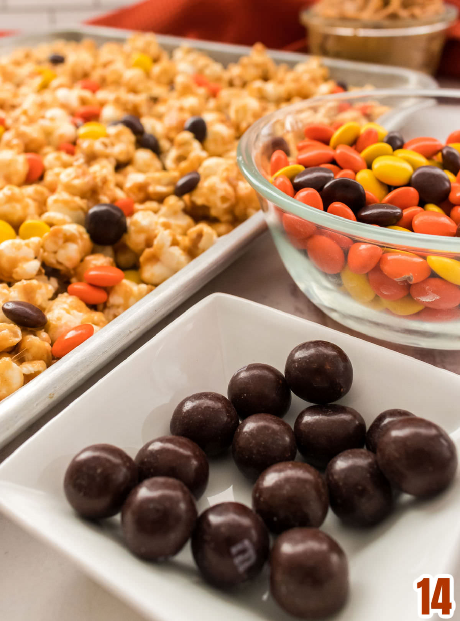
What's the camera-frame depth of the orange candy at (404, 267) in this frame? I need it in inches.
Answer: About 8.4 in
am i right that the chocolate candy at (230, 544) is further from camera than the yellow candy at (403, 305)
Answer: No
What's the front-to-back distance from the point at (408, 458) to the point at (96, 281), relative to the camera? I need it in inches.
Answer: About 2.9 in
